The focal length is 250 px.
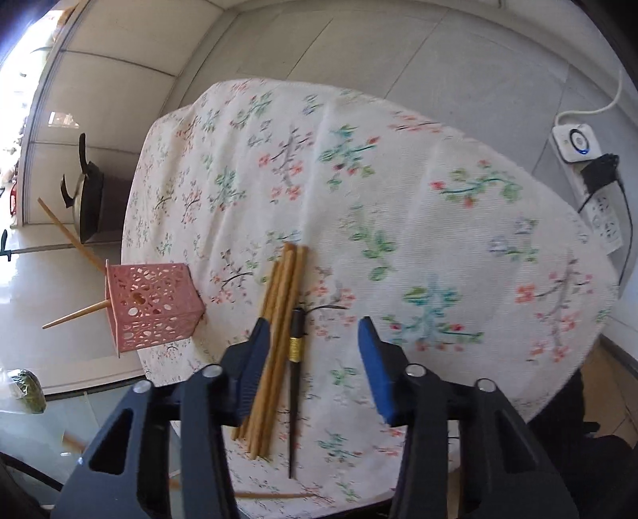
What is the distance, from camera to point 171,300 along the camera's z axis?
0.223 metres

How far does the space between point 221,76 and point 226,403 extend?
1046 millimetres

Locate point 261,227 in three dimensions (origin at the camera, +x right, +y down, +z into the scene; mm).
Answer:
(-43, -29, 192)

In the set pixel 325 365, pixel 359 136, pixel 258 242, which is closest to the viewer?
pixel 359 136

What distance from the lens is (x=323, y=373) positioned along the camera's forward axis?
0.167 meters

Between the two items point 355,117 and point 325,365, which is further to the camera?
point 325,365

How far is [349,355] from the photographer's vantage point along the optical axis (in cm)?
15.4

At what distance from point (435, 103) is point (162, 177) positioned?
1.545 feet

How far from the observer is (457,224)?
0.113 meters

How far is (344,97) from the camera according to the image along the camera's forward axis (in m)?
0.150

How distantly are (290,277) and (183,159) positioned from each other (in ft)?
0.802

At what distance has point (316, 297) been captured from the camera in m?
0.167

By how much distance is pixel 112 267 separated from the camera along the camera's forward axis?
0.189 m

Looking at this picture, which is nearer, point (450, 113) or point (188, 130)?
point (188, 130)

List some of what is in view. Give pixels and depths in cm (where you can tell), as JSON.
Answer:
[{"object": "white power strip", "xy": [603, 218]}, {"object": "pink holder", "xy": [154, 308], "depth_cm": 20.2}]

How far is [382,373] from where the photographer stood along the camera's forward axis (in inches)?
3.02

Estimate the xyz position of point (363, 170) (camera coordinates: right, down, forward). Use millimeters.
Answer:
(30, -57, 141)

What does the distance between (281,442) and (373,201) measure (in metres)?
0.233
